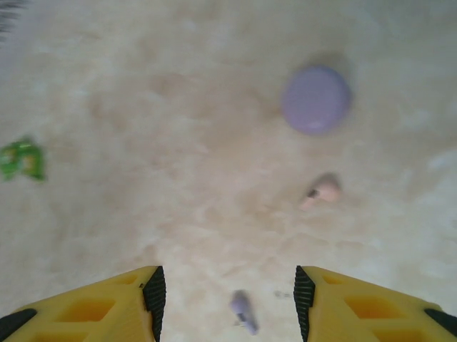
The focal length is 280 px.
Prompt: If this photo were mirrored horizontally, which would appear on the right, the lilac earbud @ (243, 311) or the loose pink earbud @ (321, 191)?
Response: the lilac earbud

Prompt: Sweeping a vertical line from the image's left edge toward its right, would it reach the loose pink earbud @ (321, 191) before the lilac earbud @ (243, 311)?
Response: no

